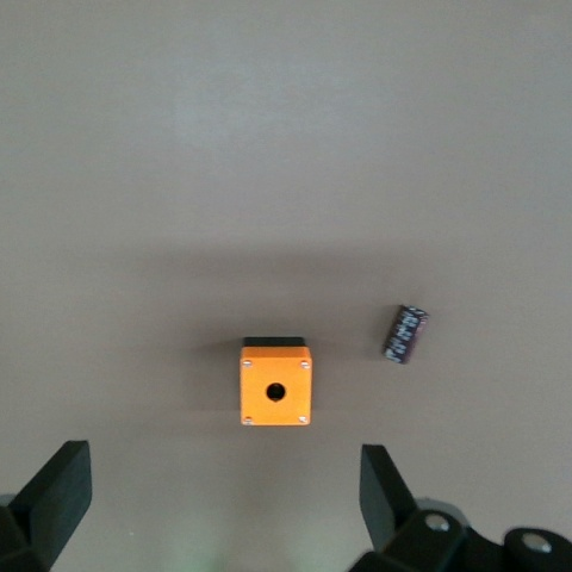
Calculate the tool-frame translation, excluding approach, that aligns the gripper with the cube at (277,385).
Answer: right by 0.032 m, down by 0.086 m
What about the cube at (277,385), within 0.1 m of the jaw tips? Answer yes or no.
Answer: no
